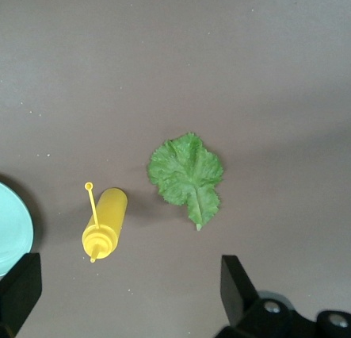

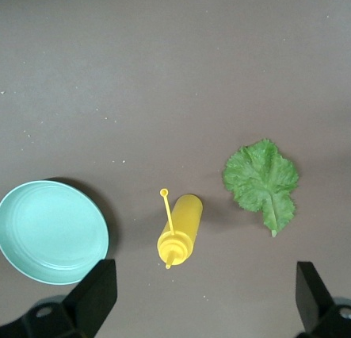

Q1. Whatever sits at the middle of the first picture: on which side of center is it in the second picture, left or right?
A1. right

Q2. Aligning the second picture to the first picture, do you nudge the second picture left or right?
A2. left

